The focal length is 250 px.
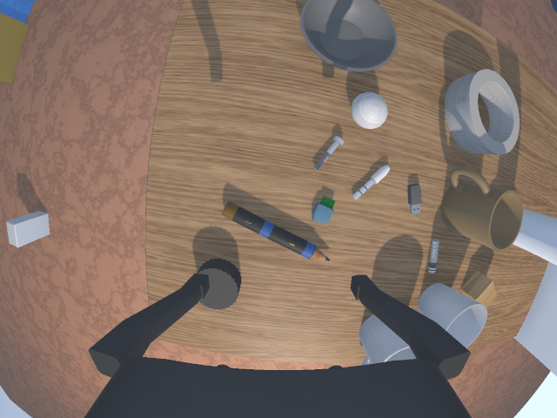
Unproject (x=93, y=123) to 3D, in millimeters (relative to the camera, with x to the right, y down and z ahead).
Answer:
(-826, -383, 851)

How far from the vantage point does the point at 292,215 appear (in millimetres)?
268

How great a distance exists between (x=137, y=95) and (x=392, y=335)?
1116 millimetres

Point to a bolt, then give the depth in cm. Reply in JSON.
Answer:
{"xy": [329, 151], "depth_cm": 24.7}

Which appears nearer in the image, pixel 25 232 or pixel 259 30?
pixel 259 30

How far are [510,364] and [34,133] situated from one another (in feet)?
13.124

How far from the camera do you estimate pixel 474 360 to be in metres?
1.185

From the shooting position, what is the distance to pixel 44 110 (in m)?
0.817

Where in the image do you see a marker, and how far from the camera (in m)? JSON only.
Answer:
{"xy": [272, 232], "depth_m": 0.254}

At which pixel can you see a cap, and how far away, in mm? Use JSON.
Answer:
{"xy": [220, 283], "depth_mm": 253}

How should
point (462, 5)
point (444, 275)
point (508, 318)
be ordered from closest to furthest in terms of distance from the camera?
1. point (444, 275)
2. point (508, 318)
3. point (462, 5)

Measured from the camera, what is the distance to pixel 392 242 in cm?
27.7

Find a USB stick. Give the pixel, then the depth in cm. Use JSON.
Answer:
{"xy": [414, 198], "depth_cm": 25.7}

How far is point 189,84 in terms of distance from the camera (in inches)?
9.36

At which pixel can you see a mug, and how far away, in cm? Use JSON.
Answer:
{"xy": [382, 343], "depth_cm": 24.4}

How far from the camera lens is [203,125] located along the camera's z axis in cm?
24.7

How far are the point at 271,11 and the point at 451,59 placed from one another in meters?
0.239

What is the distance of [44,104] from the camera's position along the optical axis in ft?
2.662

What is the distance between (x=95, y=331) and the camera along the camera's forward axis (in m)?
1.065

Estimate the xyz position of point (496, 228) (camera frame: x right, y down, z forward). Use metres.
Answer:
(0.265, 0.024, 0.220)

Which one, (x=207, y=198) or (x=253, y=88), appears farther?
(x=207, y=198)

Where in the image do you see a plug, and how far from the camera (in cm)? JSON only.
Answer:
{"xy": [323, 210], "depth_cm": 25.7}

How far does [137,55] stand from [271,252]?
1058 millimetres
